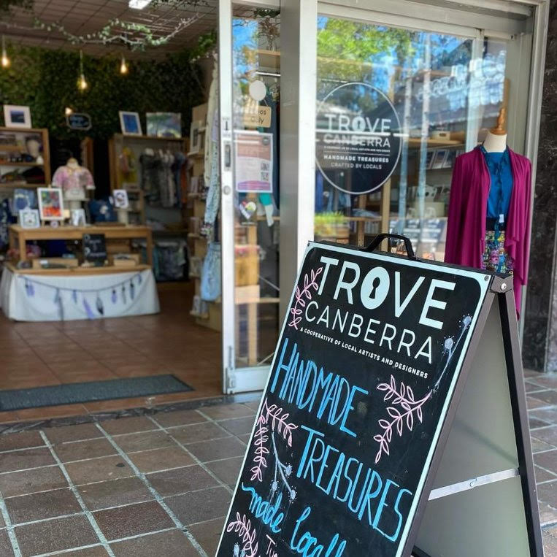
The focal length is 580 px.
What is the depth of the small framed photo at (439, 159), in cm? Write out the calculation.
Edge pixels: (440, 149), (440, 169)
Physical span ≈ 15.2 cm
Span in the image = 169 - 149 = 20 px
Depth = focal length * physical span / span in the image = 580 * 15.2 / 20 = 440.8 cm
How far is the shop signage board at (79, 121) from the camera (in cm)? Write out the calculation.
Edge pixels: (66, 121), (91, 121)
Physical span ≈ 37.3 cm
Span in the image = 91 - 66 = 25 px
Depth = focal length * physical span / span in the image = 580 * 37.3 / 25 = 865.4 cm
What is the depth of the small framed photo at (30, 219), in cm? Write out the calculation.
Edge pixels: (18, 218), (39, 218)
Physical span ≈ 22.8 cm
Span in the image = 39 - 18 = 21 px
Depth = focal length * physical span / span in the image = 580 * 22.8 / 21 = 629.7 cm
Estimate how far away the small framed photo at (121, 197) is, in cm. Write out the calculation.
Edge pixels: (120, 189), (120, 209)
Physical span ≈ 24.6 cm
Span in the image = 209 - 189 = 20 px
Depth = focal length * physical span / span in the image = 580 * 24.6 / 20 = 713.4 cm
